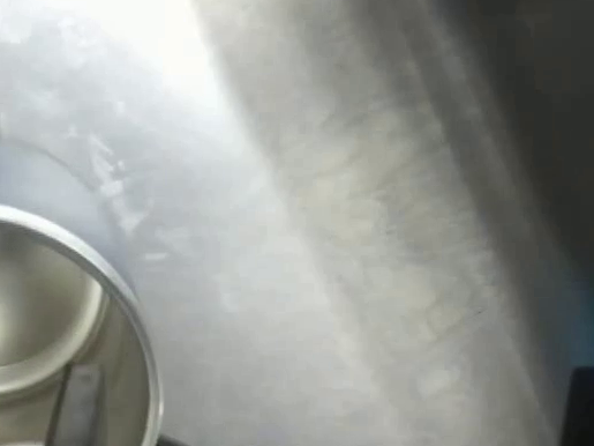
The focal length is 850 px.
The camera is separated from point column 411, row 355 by 31 centimetres.
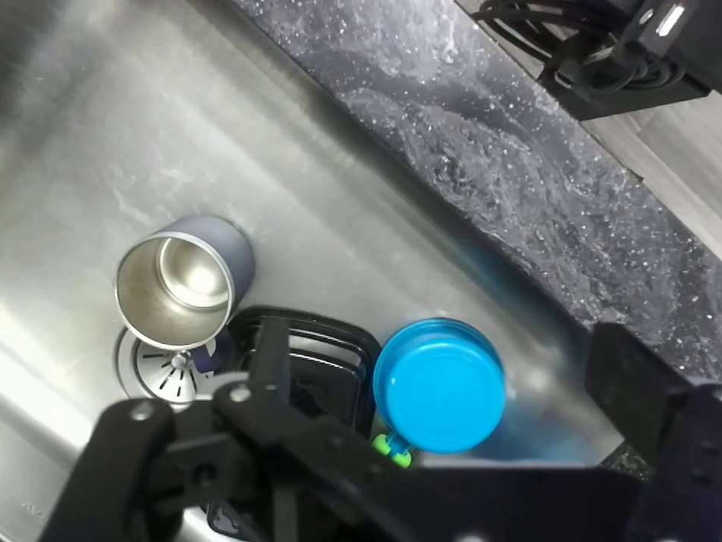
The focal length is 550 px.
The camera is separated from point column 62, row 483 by 48 centimetres.
